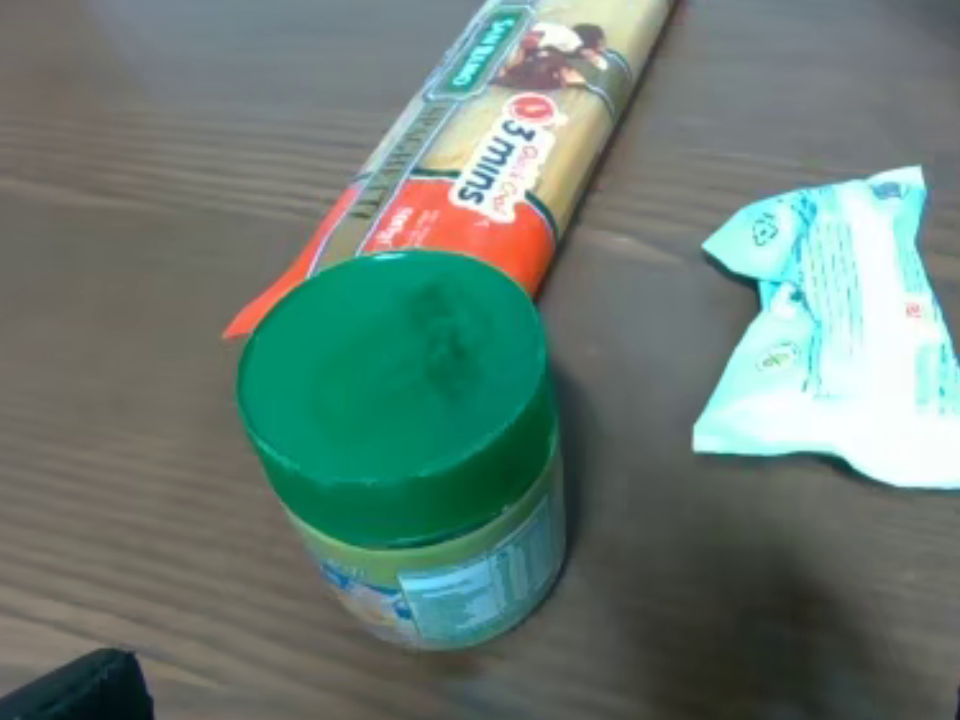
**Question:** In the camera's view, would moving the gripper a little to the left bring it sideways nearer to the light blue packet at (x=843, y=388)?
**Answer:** No

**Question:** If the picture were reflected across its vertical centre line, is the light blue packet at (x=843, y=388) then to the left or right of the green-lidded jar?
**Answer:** Left

